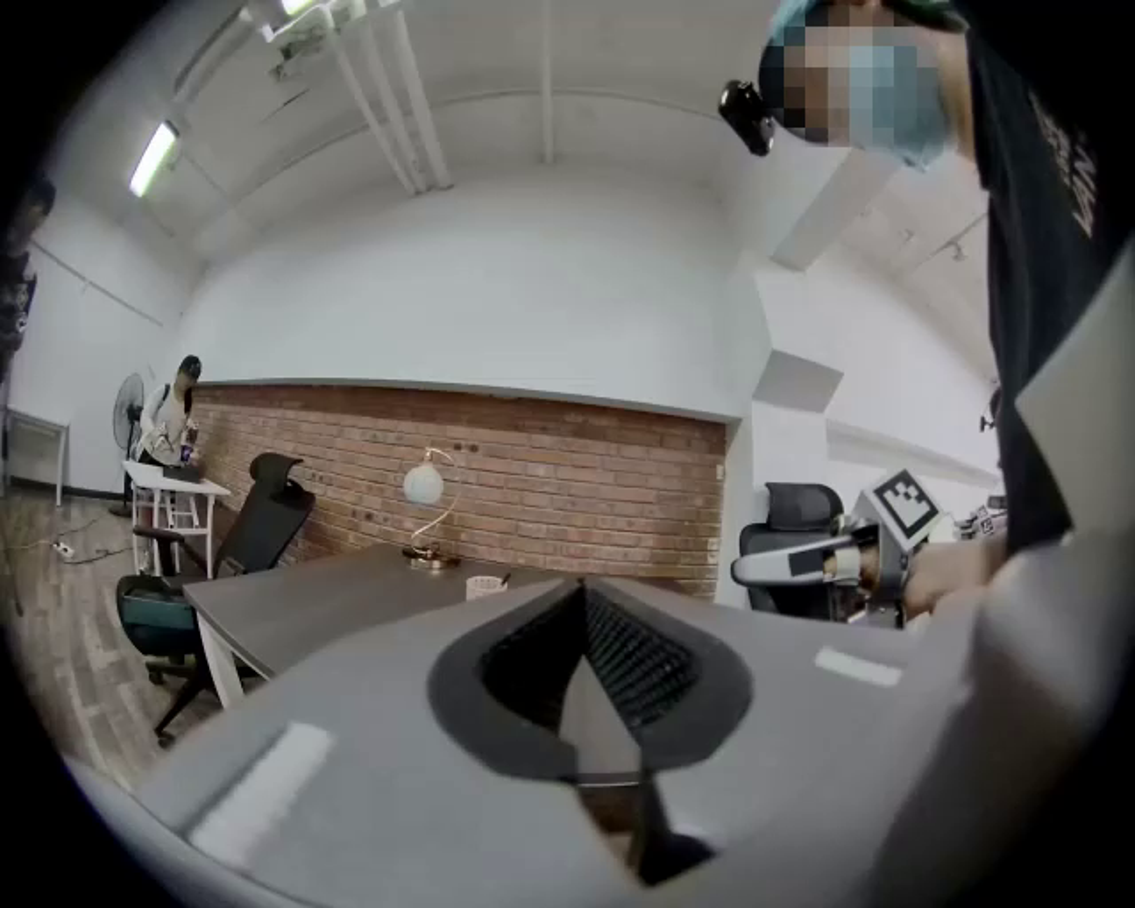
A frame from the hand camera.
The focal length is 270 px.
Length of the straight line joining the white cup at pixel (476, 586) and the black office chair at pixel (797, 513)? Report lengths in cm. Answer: roughly 96.0 cm
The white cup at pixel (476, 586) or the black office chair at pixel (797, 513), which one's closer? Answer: the white cup
